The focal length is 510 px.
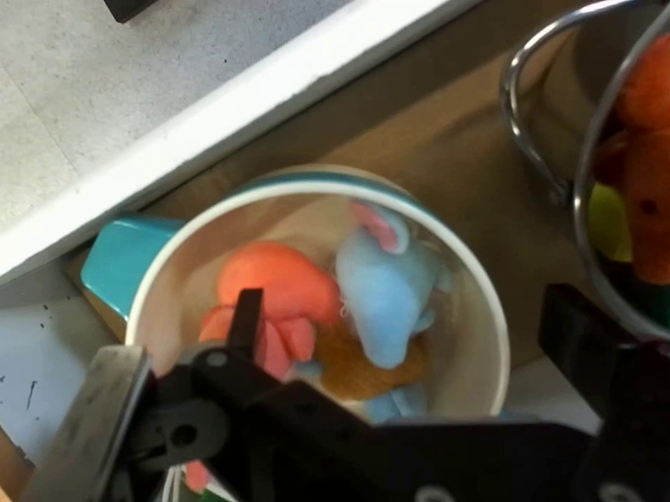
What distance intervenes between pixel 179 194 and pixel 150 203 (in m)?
0.013

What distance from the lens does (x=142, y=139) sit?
138 millimetres

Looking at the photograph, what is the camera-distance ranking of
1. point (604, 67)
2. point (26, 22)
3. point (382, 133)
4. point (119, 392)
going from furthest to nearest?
point (26, 22), point (382, 133), point (604, 67), point (119, 392)

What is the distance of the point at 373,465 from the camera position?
0.073m

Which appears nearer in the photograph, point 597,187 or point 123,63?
point 597,187

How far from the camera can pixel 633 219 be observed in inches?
5.91

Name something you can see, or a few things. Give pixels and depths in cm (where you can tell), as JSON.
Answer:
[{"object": "teal-handled cream pot", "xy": [301, 210]}, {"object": "coral toy", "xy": [280, 279], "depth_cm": 17.2}, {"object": "steel pot", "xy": [594, 77], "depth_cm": 17.0}, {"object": "light blue toy", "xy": [384, 300], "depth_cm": 17.2}]

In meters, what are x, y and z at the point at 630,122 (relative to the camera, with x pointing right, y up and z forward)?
(0.079, 0.034, 0.139)

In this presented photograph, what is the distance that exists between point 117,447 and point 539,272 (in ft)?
0.600

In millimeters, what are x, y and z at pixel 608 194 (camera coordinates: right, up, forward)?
(97, 20, 184)

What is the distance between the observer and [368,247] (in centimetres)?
17.4

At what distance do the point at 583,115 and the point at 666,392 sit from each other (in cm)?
10.9

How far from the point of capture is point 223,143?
0.150 meters

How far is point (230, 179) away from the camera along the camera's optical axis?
0.215 metres

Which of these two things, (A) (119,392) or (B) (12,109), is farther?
(B) (12,109)

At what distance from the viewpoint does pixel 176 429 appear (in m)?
0.098

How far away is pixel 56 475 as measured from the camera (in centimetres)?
7.6

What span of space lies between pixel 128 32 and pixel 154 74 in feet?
0.197
